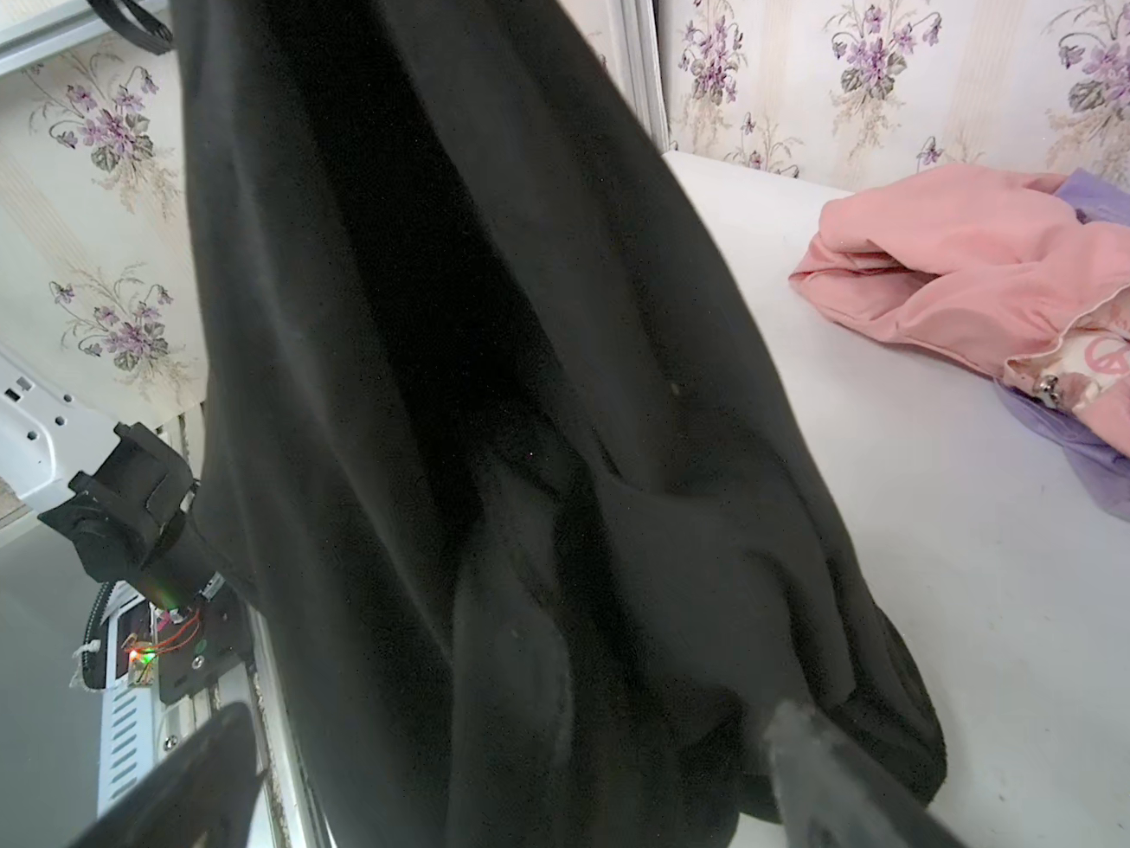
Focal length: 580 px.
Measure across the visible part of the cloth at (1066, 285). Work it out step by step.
Real size ≈ 11.9 cm
Edge pixels: (1018, 389), (1097, 220)
Apparent size = √((1097 − 1018)² + (389 − 220)²) = 187 px
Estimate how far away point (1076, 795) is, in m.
0.26
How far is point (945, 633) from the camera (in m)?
0.32
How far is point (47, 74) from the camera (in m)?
0.57
